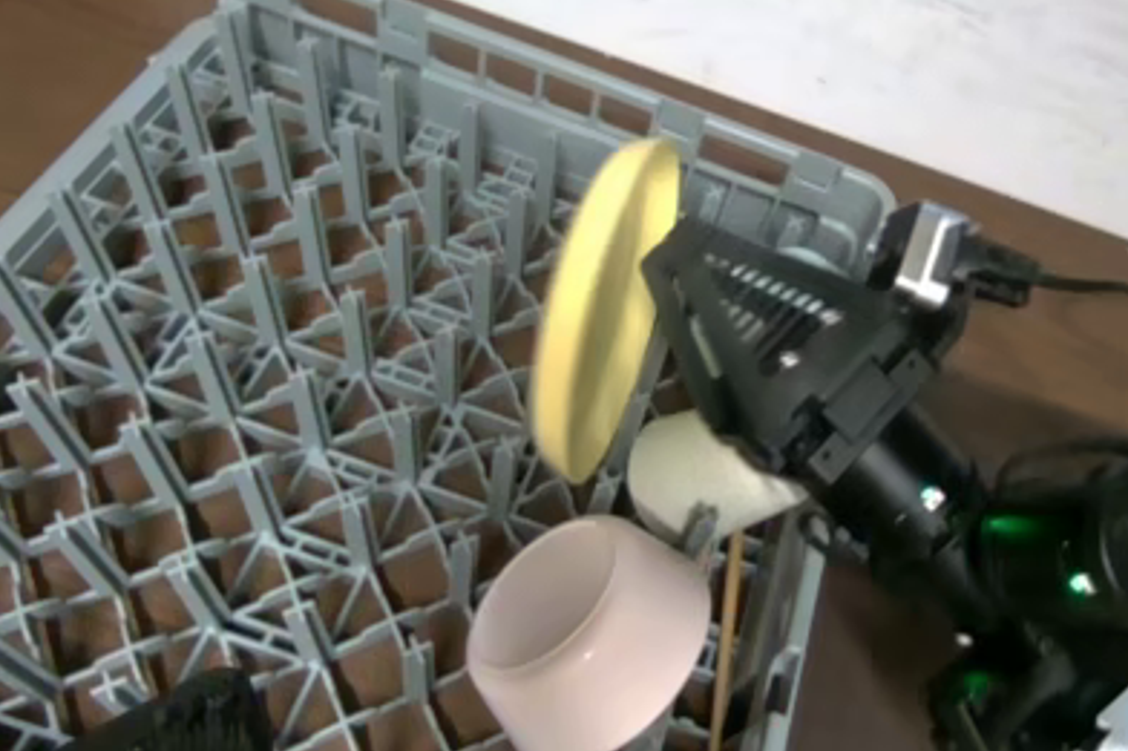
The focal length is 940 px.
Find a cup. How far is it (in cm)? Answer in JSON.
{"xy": [588, 628], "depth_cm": 39.5}
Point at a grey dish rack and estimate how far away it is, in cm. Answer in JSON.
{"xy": [165, 464], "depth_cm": 49.7}
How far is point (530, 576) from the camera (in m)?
0.44
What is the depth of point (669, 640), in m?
0.41
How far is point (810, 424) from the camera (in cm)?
33.9
